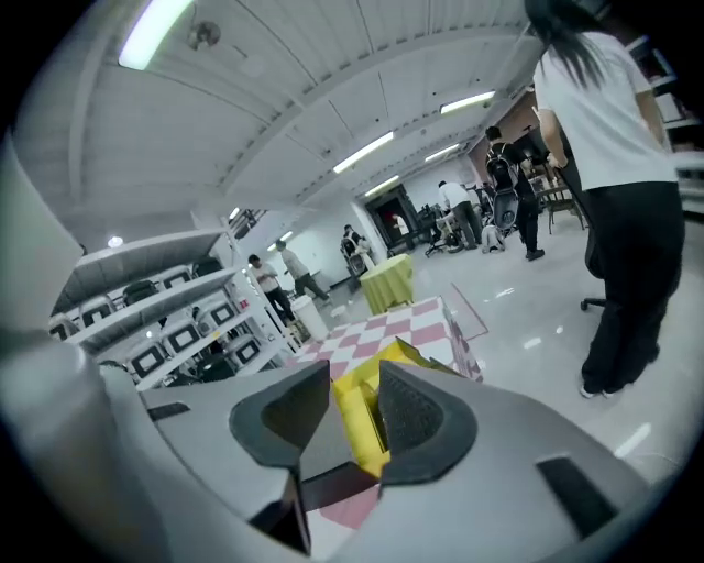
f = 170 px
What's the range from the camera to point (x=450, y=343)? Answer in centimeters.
approximately 31.8 centimeters

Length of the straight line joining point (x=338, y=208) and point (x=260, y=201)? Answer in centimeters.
approximately 236.1 centimeters

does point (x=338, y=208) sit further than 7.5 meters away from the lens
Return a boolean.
false

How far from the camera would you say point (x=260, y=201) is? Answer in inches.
approximately 111.2 inches

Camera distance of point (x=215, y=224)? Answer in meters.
approximately 1.824 meters

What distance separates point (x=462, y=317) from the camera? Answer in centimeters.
approximately 148.3 centimeters

